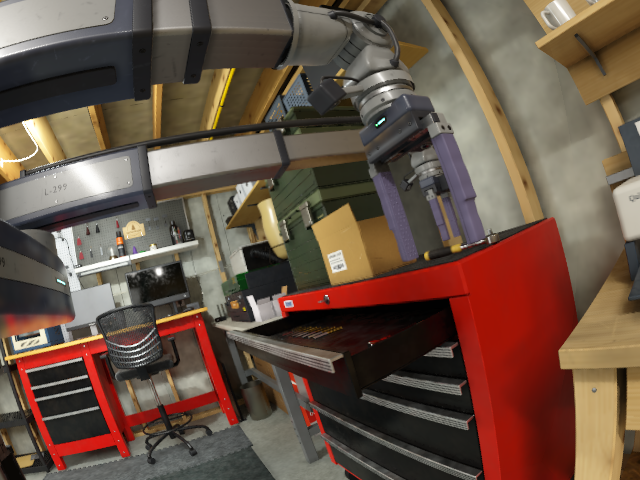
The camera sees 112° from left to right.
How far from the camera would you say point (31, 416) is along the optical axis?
68.72 inches

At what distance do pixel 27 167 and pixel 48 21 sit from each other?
2831 mm

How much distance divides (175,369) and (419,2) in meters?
3.439

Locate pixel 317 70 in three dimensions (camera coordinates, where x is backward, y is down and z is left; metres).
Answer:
(-1.291, -0.734, 0.011)

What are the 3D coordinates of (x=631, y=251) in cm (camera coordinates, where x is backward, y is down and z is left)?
(-37.3, 1.9, -52.2)

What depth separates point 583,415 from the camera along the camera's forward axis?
31.4 centimetres

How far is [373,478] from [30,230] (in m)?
1.328

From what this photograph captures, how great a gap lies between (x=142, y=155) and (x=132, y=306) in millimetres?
1851

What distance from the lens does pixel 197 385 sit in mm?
2904

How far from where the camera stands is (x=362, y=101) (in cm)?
30.7

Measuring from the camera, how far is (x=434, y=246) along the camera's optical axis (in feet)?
4.772

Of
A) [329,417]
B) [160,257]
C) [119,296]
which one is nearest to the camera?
[329,417]

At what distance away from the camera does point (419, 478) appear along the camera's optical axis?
2.535 ft

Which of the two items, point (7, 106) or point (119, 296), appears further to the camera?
point (119, 296)

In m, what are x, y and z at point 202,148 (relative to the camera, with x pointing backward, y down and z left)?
(-0.513, -0.154, 0.198)

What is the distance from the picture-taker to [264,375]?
263.3cm

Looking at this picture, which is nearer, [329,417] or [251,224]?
[329,417]

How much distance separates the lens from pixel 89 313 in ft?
7.541

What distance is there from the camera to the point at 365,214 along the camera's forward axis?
1.212 m

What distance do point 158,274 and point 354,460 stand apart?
225.5cm

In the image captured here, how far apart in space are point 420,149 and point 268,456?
7.024ft

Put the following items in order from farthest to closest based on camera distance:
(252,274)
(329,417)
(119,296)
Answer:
1. (119,296)
2. (252,274)
3. (329,417)

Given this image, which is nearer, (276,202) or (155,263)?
(276,202)
